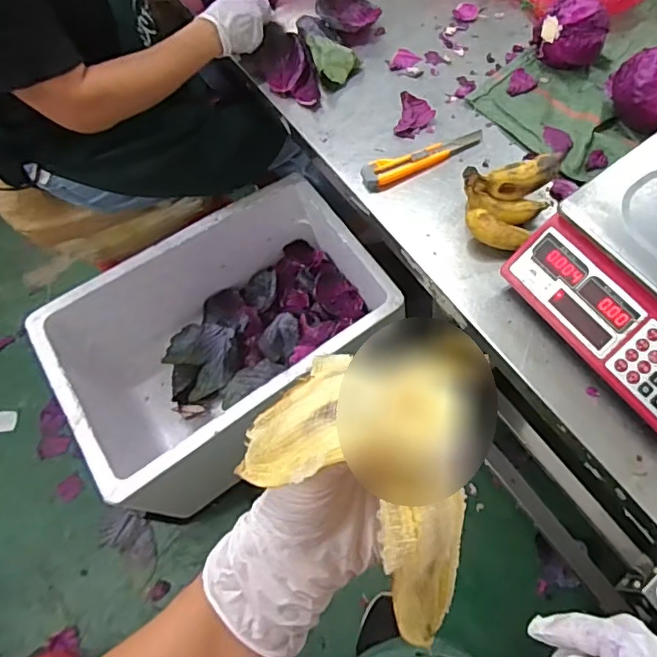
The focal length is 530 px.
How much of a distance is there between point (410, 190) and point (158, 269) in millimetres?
671

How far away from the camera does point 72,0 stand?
29.64 inches

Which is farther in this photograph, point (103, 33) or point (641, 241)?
point (103, 33)

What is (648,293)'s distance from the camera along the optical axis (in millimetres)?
546

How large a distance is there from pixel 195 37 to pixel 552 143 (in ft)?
1.85

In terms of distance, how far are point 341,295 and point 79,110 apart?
2.122ft

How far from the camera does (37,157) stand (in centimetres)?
98.8

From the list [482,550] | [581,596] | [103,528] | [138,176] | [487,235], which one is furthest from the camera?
[103,528]

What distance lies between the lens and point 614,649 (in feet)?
0.95

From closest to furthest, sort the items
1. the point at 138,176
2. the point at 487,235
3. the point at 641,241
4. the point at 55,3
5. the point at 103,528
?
1. the point at 641,241
2. the point at 487,235
3. the point at 55,3
4. the point at 138,176
5. the point at 103,528

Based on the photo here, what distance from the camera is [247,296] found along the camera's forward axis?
4.555 feet

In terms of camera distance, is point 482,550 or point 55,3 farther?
point 482,550

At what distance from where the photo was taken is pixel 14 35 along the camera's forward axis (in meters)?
0.77

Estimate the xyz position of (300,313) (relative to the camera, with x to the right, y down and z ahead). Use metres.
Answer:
(-0.049, -0.048, 1.253)

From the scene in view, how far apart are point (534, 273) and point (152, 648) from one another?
50.5 cm

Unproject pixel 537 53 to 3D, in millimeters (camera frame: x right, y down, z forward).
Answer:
(361, -480, 811)

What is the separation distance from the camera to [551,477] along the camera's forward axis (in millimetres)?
1246

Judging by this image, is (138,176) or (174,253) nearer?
(138,176)

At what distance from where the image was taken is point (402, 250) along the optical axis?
735 mm

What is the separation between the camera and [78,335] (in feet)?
4.09

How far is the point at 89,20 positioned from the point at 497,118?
0.61 metres

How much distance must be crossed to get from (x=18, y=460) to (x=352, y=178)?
1.50m

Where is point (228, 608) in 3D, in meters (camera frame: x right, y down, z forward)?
(-0.044, 0.136, 0.310)
